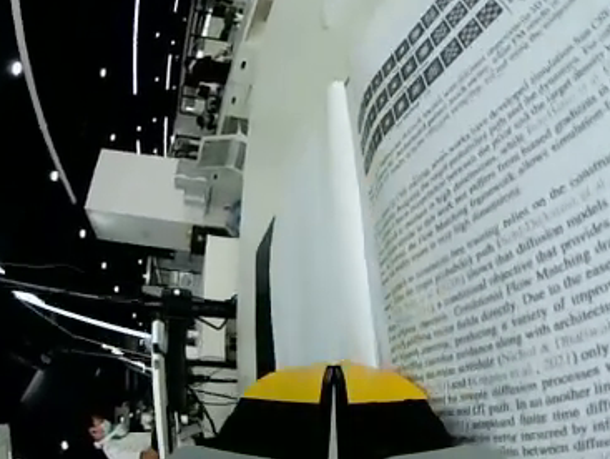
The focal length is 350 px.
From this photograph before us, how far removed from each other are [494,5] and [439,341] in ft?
0.310

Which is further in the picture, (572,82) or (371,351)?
(371,351)

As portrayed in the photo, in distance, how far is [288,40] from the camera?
0.449 m

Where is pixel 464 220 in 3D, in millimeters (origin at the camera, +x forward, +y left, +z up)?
(82, -40, 2)

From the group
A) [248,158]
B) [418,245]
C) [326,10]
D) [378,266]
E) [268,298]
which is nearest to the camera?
[418,245]

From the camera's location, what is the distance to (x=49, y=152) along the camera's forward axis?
119.19 inches

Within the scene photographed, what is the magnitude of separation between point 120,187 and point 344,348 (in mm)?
4782

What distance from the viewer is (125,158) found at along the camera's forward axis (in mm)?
4428

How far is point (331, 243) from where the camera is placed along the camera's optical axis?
0.539ft

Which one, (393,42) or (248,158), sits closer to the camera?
(393,42)

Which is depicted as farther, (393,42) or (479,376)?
(393,42)

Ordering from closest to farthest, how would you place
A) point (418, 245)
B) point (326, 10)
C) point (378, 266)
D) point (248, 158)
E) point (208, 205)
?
point (418, 245)
point (378, 266)
point (326, 10)
point (248, 158)
point (208, 205)

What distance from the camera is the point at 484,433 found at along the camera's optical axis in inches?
2.49

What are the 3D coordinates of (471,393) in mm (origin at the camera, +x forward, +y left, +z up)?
(70, -38, -39)

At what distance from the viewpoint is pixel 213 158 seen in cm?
327.7

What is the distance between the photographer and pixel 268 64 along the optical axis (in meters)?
0.602

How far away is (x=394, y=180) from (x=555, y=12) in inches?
2.99

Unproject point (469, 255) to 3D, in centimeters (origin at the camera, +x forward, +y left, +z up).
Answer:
(7.9, -4.0, -0.7)

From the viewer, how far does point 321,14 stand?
29.0 centimetres

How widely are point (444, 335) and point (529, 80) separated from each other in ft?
0.220

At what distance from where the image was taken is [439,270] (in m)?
0.090

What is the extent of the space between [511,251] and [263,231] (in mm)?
358

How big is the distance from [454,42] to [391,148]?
0.044 metres
